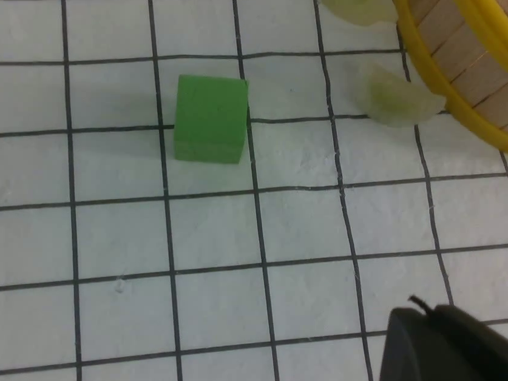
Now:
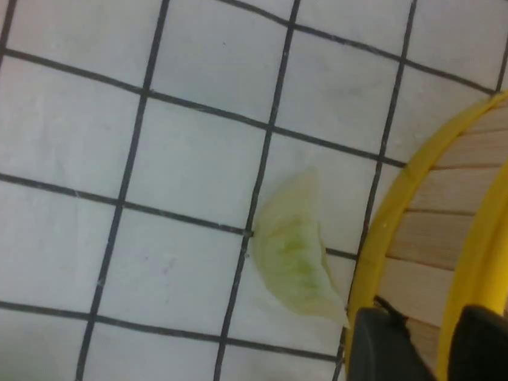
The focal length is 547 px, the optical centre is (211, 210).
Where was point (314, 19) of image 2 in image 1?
out of view
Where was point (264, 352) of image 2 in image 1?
[348, 58]
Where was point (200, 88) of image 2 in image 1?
out of view
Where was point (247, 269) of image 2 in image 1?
[318, 13]
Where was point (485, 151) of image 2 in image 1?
out of view
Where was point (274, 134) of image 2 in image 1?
out of view
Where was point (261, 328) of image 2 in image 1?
[340, 45]
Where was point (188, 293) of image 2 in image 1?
[286, 34]
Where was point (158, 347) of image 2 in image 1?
[279, 68]
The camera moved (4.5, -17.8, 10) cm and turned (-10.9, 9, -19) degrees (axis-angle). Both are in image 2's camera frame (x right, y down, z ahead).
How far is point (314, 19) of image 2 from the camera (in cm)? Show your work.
Same point in image 1: out of view, so can't triangulate
Depth by eye ~ 21.2 cm
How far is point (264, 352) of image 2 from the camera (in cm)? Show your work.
Same point in image 1: (348, 58)
Lens distortion: small
With the camera's turn undone = (348, 58) rotated by (10.9, -9, 19) degrees = (327, -10)
Shift in y = -10 - 352 = -362 px
Pixels from centre = -10 - 210 = -220 px
Depth = (focal length * move down - pixels from centre * move ahead) / shift = (547 * (-17.8) - (-220) * 10) / (-362) = (-9736.6 - (-2200)) / (-362) = -7536.6 / (-362) = 20.8 cm
